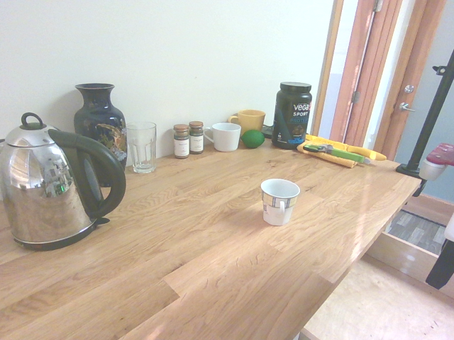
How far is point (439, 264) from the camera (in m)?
0.368
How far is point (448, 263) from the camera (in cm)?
35.8
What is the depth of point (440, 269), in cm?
37.0
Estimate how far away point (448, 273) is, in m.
0.363
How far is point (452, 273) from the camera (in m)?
0.360
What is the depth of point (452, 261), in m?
0.353
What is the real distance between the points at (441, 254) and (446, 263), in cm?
1.4
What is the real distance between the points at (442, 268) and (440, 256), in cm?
2.1
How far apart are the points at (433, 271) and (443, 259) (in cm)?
2.8
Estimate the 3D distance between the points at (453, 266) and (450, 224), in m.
0.090
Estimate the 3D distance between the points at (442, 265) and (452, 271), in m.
0.012
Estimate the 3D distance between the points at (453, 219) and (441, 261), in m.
0.094
